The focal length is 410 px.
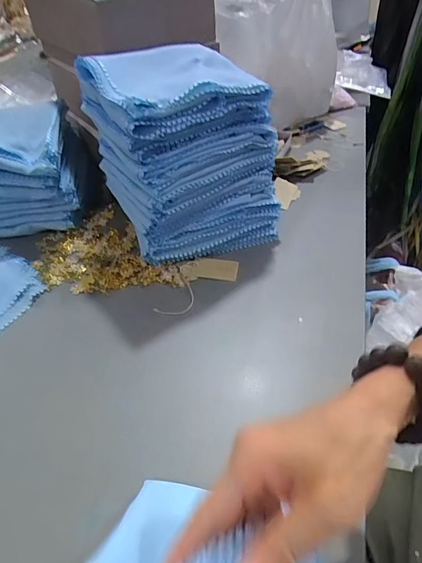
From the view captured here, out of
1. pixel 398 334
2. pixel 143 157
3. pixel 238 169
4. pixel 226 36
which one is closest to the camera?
pixel 143 157

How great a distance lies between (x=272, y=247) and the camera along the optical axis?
610 mm

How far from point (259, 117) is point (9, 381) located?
461 millimetres

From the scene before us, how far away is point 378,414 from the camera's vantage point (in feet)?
0.79

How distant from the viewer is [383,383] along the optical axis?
0.852 ft

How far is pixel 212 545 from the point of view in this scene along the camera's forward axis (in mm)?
215

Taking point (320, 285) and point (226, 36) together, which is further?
point (226, 36)

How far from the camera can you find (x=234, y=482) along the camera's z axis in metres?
0.23

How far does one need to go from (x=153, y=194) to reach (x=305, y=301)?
23.3 centimetres

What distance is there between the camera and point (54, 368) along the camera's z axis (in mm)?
522

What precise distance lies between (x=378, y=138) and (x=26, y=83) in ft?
3.31

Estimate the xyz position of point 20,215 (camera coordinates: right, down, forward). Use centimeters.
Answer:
(-29.5, -10.2, 62.8)

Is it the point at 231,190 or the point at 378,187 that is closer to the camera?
the point at 231,190

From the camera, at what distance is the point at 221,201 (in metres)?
0.56

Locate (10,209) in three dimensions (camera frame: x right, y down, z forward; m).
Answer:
(-0.306, -0.109, 0.620)

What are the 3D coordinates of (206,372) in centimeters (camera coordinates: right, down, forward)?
(-0.6, 11.6, 52.0)

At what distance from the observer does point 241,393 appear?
0.52m

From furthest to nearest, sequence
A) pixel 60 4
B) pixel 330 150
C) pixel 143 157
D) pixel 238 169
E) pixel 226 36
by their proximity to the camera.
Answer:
pixel 330 150 → pixel 226 36 → pixel 60 4 → pixel 238 169 → pixel 143 157

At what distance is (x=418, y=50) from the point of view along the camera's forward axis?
111.0 cm

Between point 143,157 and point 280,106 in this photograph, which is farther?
point 280,106

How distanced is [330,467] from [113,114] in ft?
1.33

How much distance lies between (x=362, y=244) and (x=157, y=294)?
311mm

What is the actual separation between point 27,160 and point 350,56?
77.0cm
